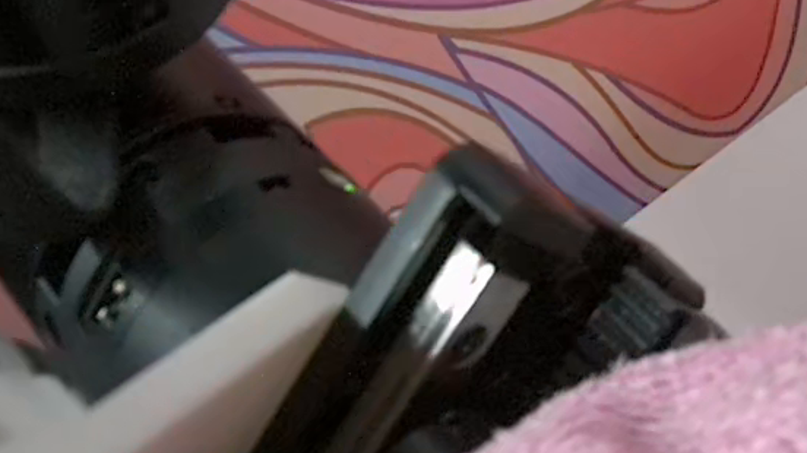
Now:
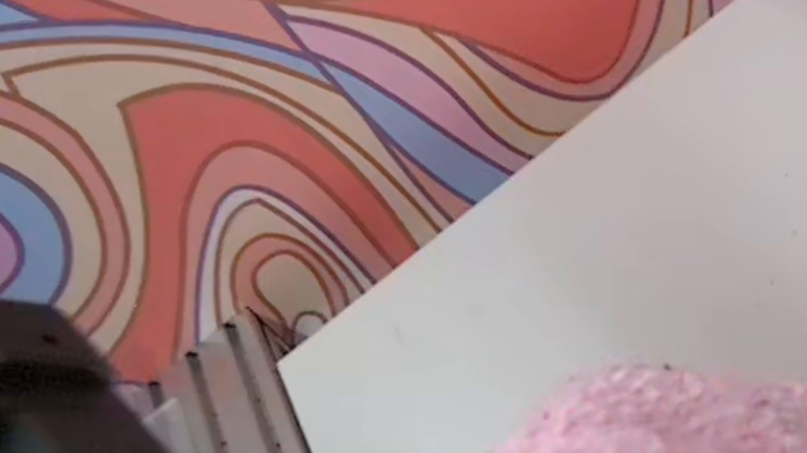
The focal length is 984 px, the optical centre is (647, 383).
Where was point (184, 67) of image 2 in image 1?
[364, 93]
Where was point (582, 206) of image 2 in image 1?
[723, 229]
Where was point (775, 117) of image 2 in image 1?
out of view
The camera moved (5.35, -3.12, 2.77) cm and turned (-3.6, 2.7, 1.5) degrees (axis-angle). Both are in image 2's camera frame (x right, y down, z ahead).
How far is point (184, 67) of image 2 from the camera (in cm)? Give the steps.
In image 1: (364, 93)
Lens distortion: small, but non-square pixels can throw off triangulation
Estimated depth ≈ 54.1 cm
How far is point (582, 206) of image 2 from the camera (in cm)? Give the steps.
In image 1: (723, 229)
Lens distortion: small, but non-square pixels can throw off triangulation
Estimated depth ≈ 57.9 cm
